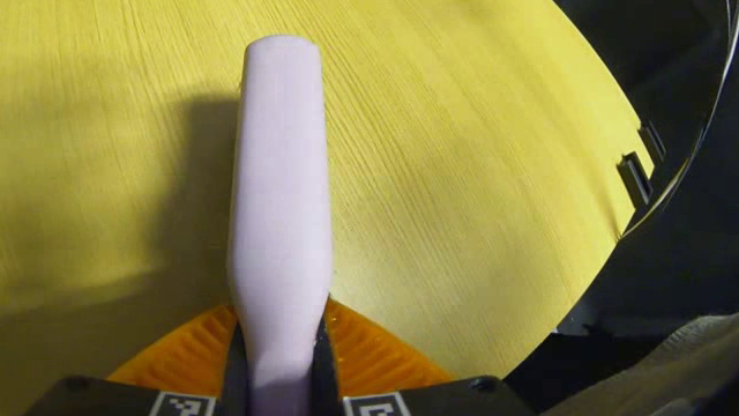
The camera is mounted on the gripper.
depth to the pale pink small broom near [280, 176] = 11.3 centimeters
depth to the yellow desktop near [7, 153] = 11.3 centimeters
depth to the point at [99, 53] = 14.3 centimeters
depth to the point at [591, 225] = 30.4 centimeters
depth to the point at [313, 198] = 11.4 centimeters
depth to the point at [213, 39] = 17.5 centimeters
